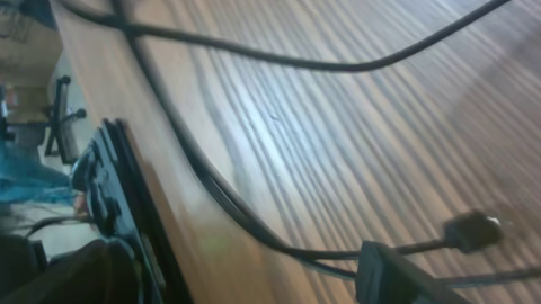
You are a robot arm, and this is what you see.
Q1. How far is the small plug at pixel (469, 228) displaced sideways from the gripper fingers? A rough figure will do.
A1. Right: 99mm.

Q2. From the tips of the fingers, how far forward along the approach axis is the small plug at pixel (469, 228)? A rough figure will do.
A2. 53mm.

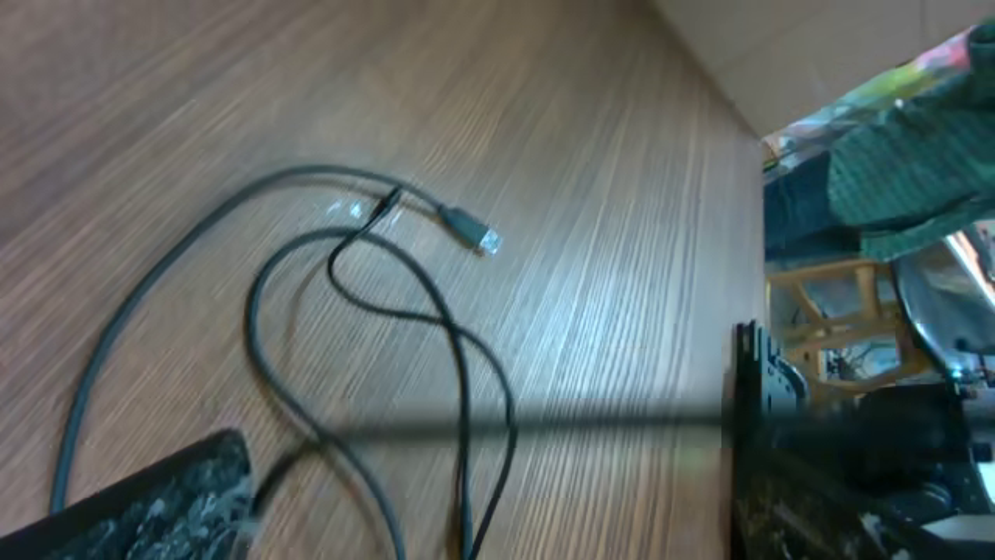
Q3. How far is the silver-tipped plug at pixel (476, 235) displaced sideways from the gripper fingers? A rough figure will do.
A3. Left: 15mm.

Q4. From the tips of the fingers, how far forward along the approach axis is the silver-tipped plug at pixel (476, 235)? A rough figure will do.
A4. 242mm.

